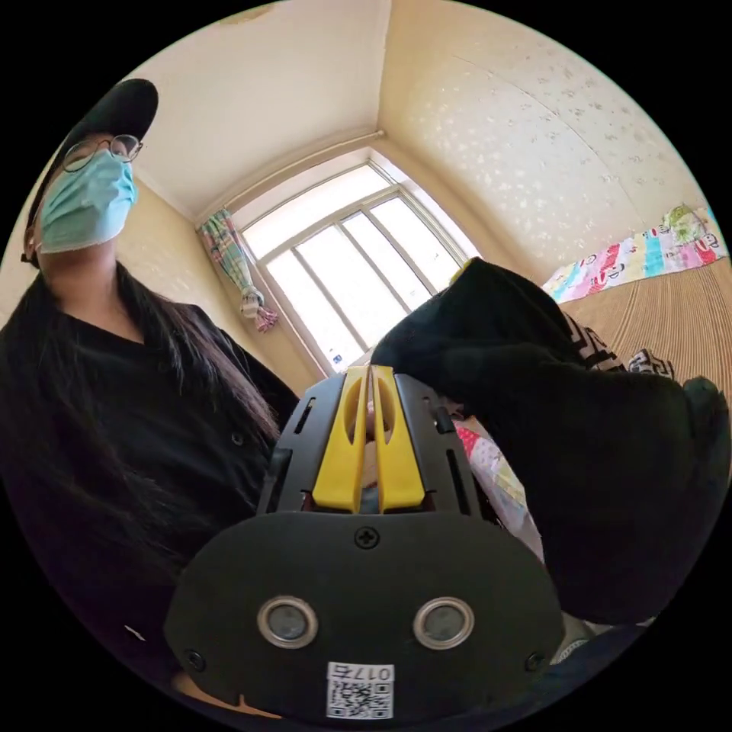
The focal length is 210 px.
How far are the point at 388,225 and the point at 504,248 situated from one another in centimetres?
143.7

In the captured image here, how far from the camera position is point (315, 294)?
226.6cm

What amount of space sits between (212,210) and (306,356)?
6.902 feet

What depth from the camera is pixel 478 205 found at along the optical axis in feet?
5.942

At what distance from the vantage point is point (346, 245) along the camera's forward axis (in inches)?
88.68

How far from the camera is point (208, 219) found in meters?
1.648

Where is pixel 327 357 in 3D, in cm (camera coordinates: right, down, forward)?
(-42.4, -17.1, 227.1)

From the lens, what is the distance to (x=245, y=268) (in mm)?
1848

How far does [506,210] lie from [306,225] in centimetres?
233.2

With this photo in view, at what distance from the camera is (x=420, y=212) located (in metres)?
2.217

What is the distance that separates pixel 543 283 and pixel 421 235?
5.109 ft

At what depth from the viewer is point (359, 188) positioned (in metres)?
2.206

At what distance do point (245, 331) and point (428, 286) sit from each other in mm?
2096

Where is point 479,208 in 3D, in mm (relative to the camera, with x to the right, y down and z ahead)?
(1315, -1928, 1836)

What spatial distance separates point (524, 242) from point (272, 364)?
10.034 ft

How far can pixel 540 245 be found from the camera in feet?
4.969

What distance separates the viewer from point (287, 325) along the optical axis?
85.62 inches

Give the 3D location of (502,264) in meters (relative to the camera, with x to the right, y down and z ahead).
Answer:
(1.572, -1.264, 1.975)
